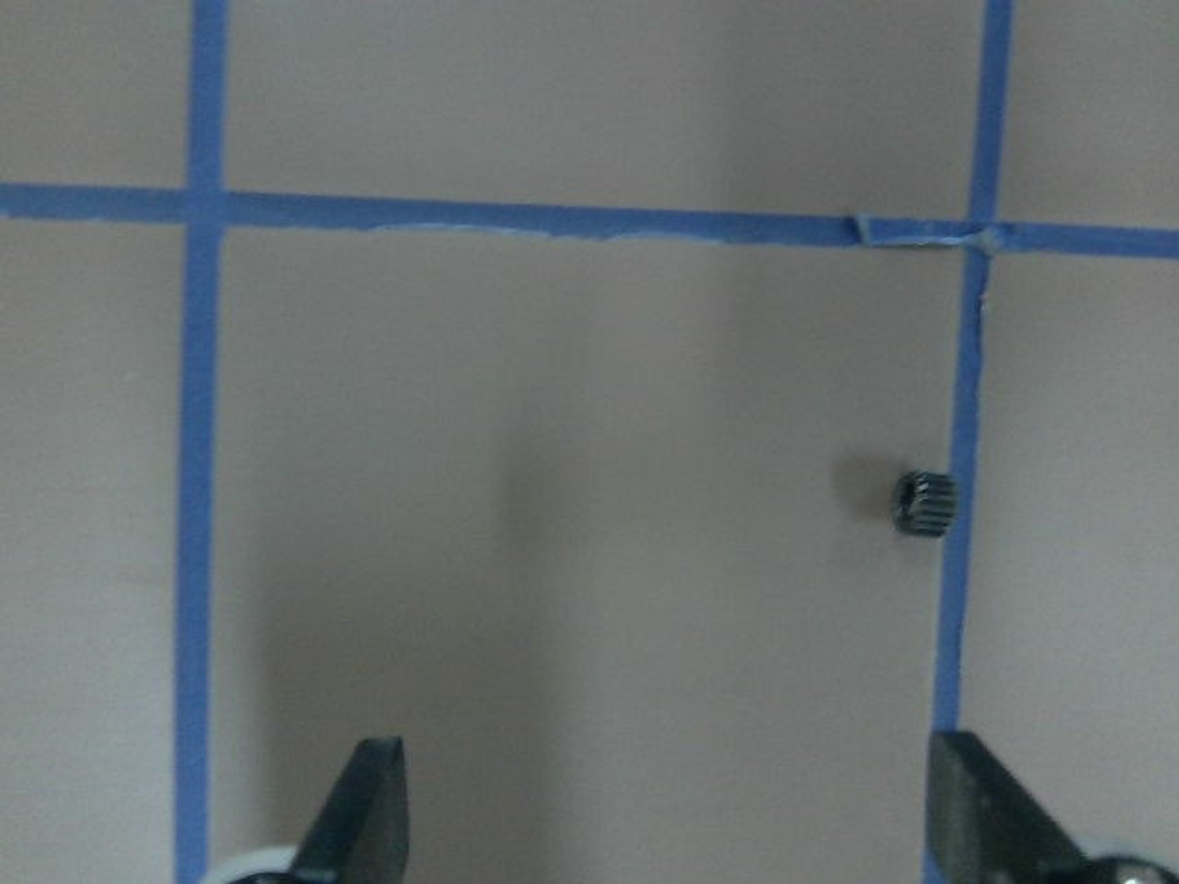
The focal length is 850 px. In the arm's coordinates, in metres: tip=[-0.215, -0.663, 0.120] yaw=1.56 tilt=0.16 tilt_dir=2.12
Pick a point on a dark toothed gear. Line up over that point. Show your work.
Dark toothed gear: pixel (923, 498)
Going straight down, the gripper lands at: (585, 611)
Error right in the picture ≈ 0.114 m
Error up in the picture ≈ 0.034 m
Picture right, in the arm's axes = (cos(yaw), sin(yaw)) = (cos(1.56), sin(1.56)) = (0.011, 1.000)
Picture up, in the arm's axes = (-sin(yaw), cos(yaw)) = (-1.000, 0.011)
Move = error right * picture right + error up * picture up = 0.114 * (0.011, 1.000) + 0.034 * (-1.000, 0.011) = (-0.033, 0.114) m
New position = tip + move = (-0.215, -0.663) + (-0.033, 0.114) = (-0.248, -0.549) m
Distance to move = sqrt((-0.033)^2 + 0.114^2) = 0.119 m
Lined up already (within 0.02 m)? 0.119 >= 0.02, so no
